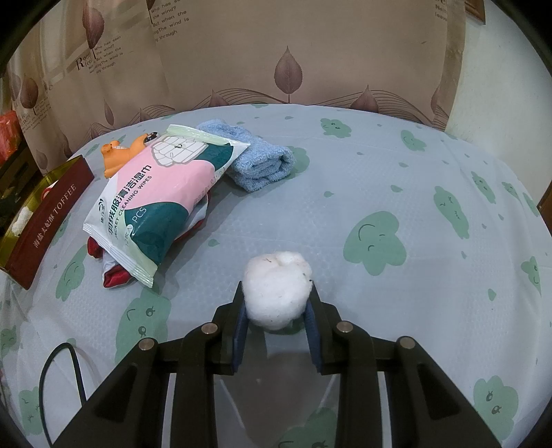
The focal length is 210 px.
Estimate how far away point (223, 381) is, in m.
0.093
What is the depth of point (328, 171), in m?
0.203
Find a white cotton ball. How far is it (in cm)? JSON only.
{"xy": [276, 280], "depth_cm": 9.8}
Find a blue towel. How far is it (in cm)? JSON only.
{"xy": [263, 164], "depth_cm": 17.2}
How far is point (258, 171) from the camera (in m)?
0.175
